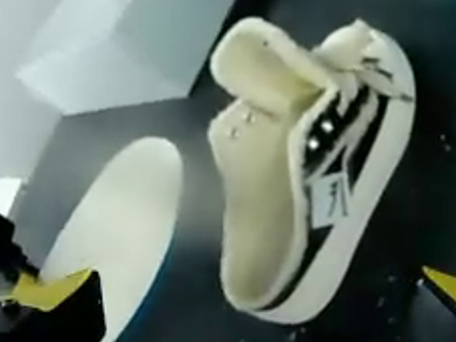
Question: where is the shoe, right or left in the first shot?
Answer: Right.

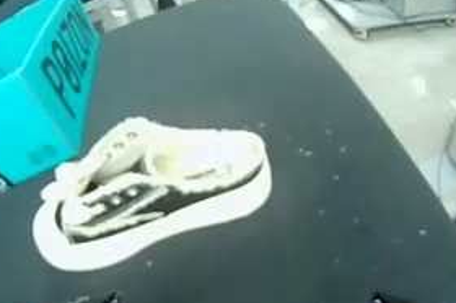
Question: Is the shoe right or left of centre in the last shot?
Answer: Left.

